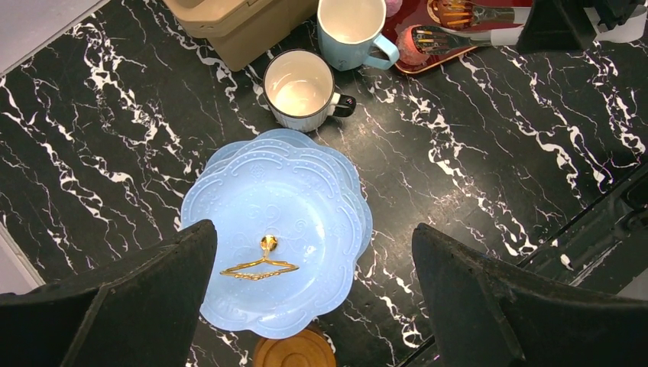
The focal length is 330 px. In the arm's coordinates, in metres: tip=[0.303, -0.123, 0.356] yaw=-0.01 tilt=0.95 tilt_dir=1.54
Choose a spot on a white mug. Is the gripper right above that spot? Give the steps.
White mug: at (302, 99)
Going straight down, the gripper lands at: (309, 218)
Offset right in the image ≈ -0.007 m
Offset up in the image ≈ 0.143 m
Image right, in the arm's axes = (cos(yaw), sin(yaw)) = (cos(-0.01), sin(-0.01)) = (1.000, -0.010)
Image up, in the arm's axes = (-sin(yaw), cos(yaw)) = (0.010, 1.000)
Move = offset right * image right + offset up * image up = -0.007 * (1.000, -0.010) + 0.143 * (0.010, 1.000) = (-0.006, 0.143) m
Goal = tip + move = (0.303, -0.123) + (-0.006, 0.143) = (0.297, 0.020) m
Distance to move = sqrt((-0.006)^2 + 0.143^2) = 0.143 m
Lined up (within 0.02 m)? 0.143 >= 0.02, so no
